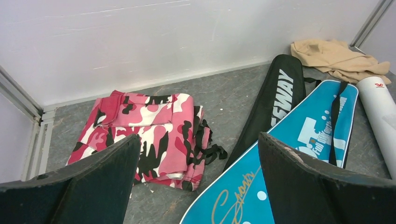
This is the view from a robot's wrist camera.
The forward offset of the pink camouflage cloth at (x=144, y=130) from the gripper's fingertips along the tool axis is 20.0 cm.
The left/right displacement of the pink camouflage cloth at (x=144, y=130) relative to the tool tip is 13.5 cm to the left.
